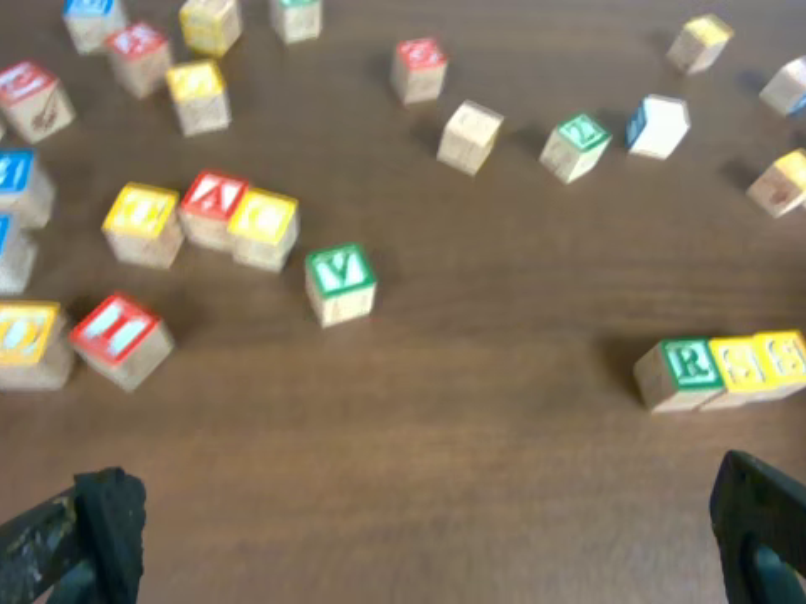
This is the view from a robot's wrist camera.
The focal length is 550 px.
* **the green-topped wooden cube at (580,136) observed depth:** 15 in
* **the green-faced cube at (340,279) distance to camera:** 12 in
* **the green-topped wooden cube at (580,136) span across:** 2 in
